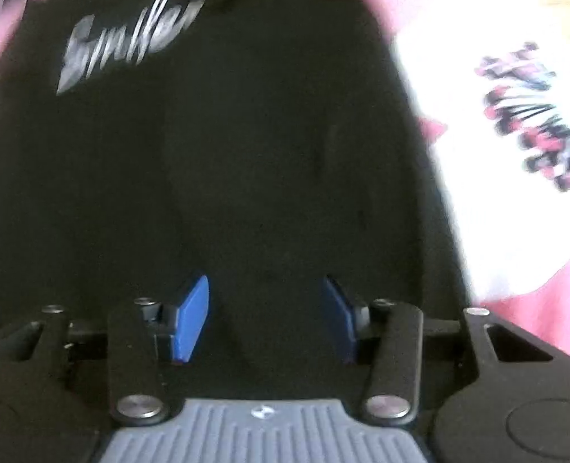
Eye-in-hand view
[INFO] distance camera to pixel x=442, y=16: 25.6 centimeters
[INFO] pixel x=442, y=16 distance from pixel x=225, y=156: 18.3 centimeters
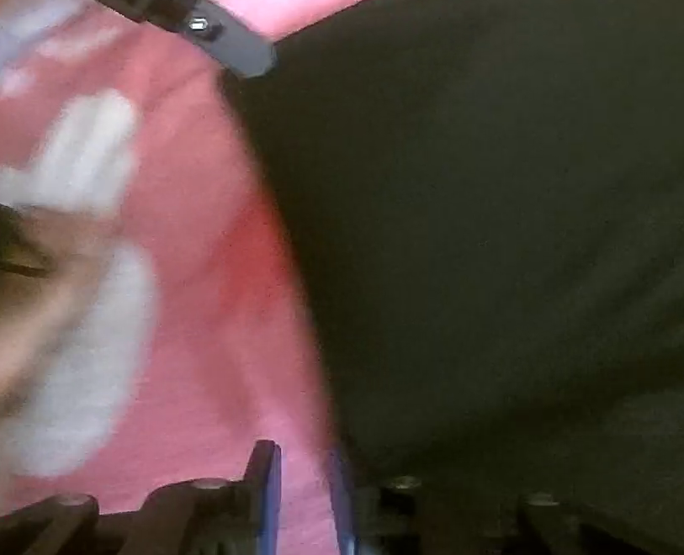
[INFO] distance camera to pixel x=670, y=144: 16.9 centimeters
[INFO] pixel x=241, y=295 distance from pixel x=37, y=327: 8.6 centimeters
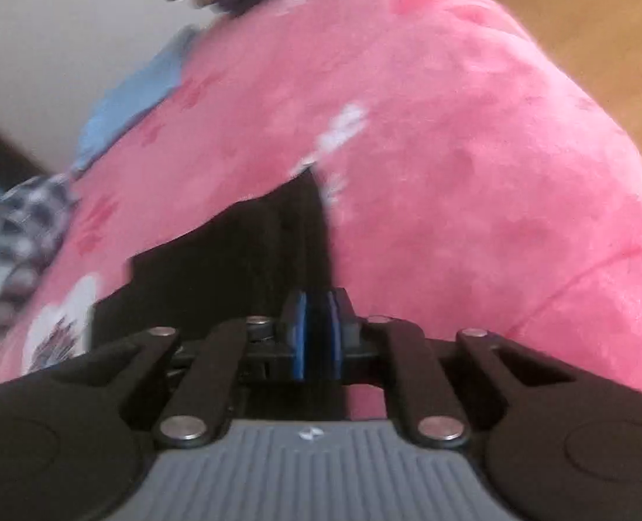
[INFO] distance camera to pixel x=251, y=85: 38.4 centimeters
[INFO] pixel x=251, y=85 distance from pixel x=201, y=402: 37.3 centimeters
